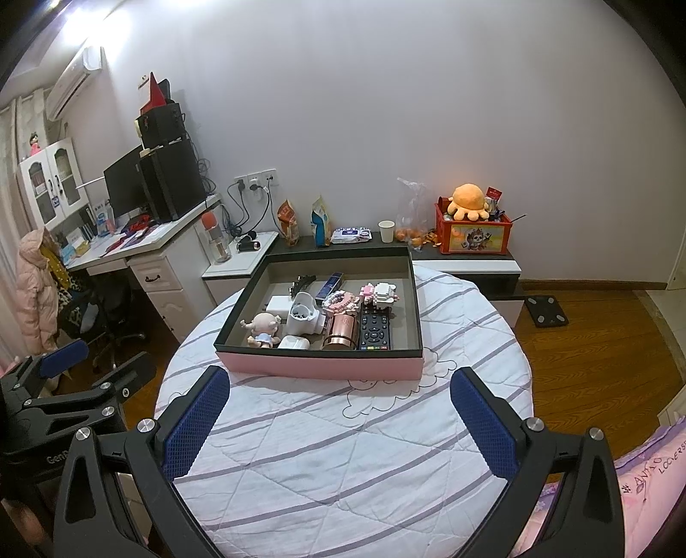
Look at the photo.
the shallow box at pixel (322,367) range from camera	325 mm.
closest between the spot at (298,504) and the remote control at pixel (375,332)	The spot at (298,504).
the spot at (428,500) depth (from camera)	195 mm.
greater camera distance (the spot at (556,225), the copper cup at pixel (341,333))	The spot at (556,225).
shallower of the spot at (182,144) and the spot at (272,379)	The spot at (272,379).
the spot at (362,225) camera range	1307 mm.
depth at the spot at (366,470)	235 mm.
